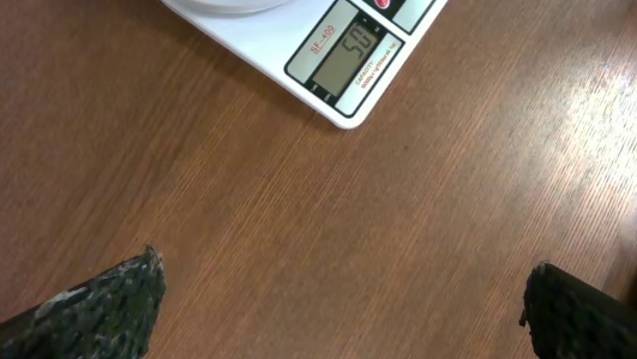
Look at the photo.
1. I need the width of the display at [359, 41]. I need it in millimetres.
20
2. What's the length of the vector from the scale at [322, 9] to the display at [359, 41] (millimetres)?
33
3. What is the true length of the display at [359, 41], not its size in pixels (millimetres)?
50
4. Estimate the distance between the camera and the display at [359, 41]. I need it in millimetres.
265
